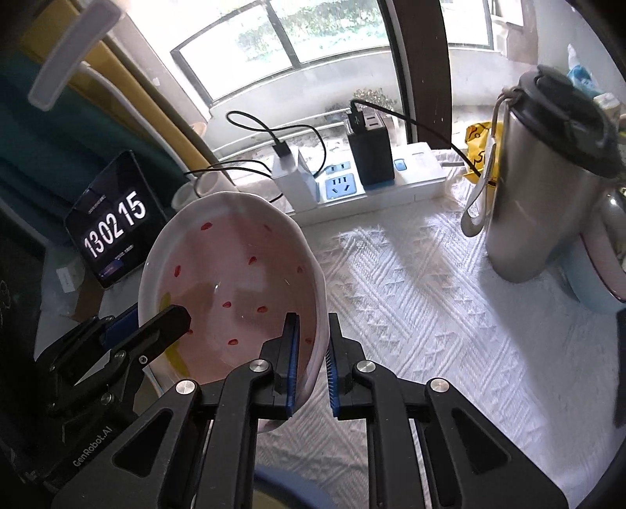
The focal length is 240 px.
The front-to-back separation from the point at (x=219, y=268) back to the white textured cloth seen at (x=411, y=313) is 1.6 inches.
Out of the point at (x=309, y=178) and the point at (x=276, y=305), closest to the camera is the point at (x=276, y=305).
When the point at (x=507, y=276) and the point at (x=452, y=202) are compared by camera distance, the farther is the point at (x=452, y=202).
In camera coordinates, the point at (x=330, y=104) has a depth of 58.3 inches.
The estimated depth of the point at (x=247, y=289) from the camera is 6.0 inches.
